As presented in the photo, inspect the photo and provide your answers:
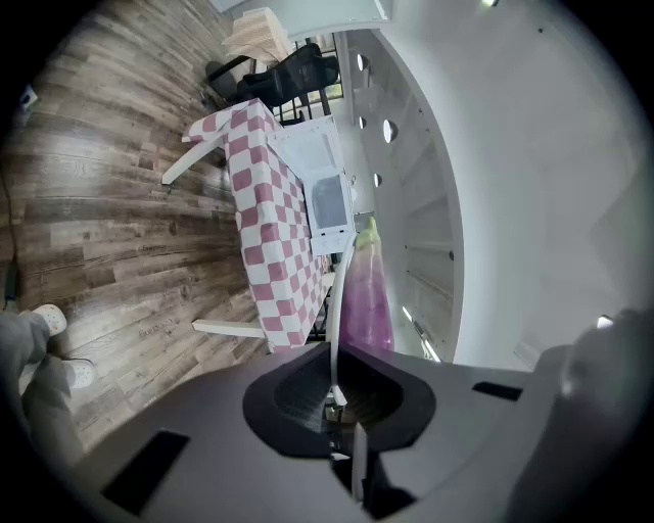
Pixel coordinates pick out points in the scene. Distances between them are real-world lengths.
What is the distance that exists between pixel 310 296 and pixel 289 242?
0.29 meters

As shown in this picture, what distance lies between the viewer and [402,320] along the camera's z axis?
5908 mm

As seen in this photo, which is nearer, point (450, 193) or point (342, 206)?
point (342, 206)

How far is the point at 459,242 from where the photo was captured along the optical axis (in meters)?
1.36

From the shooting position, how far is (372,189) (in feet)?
17.21

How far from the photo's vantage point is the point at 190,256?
79.6 centimetres

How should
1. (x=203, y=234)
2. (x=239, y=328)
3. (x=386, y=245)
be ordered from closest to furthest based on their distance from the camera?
(x=239, y=328) → (x=203, y=234) → (x=386, y=245)

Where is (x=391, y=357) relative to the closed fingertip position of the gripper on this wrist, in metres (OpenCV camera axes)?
(0.028, -0.001, -0.033)

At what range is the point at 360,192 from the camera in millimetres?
5370

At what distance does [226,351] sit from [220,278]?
57.2 centimetres

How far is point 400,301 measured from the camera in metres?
6.10

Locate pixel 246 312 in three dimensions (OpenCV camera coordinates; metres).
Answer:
(-0.747, 0.432, 1.285)

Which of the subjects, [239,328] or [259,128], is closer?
[259,128]

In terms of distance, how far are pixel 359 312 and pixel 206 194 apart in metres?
1.36

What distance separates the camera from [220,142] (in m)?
0.48

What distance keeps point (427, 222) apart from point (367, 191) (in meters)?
2.49

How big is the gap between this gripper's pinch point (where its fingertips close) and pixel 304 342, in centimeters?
55.0

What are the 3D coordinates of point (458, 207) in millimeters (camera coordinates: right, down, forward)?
(1345, -593, 1268)

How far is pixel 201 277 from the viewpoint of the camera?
871mm

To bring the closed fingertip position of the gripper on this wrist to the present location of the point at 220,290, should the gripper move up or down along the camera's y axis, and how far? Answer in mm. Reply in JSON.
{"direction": "down", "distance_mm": 141}

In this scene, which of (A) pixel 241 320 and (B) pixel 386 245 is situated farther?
(B) pixel 386 245

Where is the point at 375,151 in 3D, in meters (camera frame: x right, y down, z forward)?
(1.726, -4.165, 4.788)

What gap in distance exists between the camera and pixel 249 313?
4.352 feet

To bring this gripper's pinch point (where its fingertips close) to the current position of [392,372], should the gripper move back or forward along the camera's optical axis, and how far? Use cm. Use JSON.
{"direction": "back", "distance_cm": 4.8}

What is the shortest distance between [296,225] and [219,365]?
1.13 m

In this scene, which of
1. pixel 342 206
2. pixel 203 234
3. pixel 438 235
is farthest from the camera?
pixel 438 235

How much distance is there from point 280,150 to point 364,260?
614 millimetres
